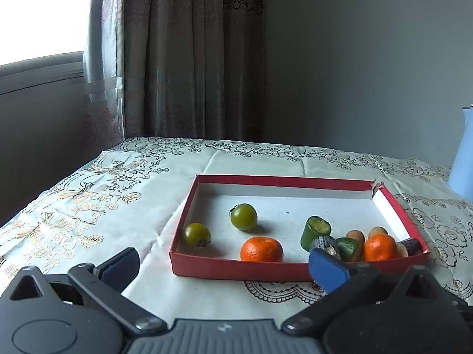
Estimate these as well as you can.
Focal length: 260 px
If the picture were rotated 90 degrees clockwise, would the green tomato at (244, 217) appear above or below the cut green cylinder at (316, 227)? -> above
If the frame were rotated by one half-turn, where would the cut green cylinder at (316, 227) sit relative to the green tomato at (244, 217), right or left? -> left
